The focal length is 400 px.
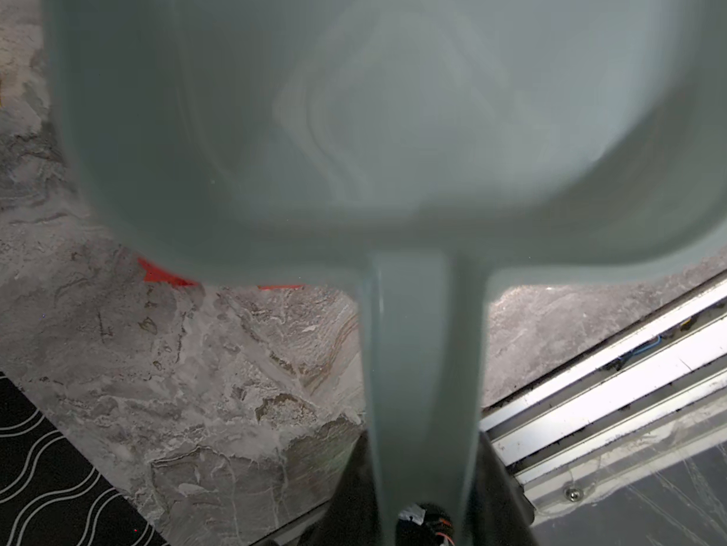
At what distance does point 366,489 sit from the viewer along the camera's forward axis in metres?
0.076

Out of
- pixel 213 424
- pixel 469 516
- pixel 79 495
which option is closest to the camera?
pixel 469 516

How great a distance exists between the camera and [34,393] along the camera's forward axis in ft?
1.401

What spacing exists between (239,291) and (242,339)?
36 millimetres

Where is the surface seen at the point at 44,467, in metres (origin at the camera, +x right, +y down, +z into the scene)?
(-0.310, 0.177, 0.477)

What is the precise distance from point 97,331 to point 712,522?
473 mm

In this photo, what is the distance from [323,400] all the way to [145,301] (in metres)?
0.155

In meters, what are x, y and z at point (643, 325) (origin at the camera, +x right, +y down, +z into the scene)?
(0.168, 0.030, 0.215)

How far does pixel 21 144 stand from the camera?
32.5 cm

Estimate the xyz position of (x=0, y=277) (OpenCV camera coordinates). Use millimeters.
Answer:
(-293, 0, 385)

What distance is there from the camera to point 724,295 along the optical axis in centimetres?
19.3

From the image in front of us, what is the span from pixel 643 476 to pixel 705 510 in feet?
0.144

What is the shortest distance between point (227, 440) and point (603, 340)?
0.306 m

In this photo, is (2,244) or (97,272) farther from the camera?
(2,244)

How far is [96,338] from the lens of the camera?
37.5 centimetres

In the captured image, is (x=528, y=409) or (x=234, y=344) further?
(x=234, y=344)

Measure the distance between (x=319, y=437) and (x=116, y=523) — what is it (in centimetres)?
29.6

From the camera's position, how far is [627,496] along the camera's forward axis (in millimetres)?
254

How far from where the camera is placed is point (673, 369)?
21.7cm

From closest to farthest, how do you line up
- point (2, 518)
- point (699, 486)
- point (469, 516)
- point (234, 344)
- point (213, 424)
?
1. point (469, 516)
2. point (699, 486)
3. point (234, 344)
4. point (213, 424)
5. point (2, 518)

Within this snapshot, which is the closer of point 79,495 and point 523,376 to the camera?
point 523,376

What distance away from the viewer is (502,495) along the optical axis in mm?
68

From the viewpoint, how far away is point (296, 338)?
30.5cm
